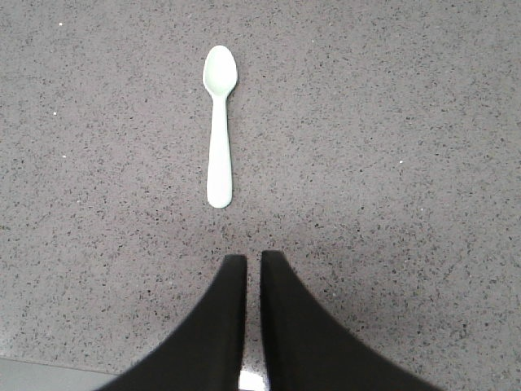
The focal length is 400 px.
Input: How far must the fingertips go to be at the spoon?
Output: 11.5 inches.
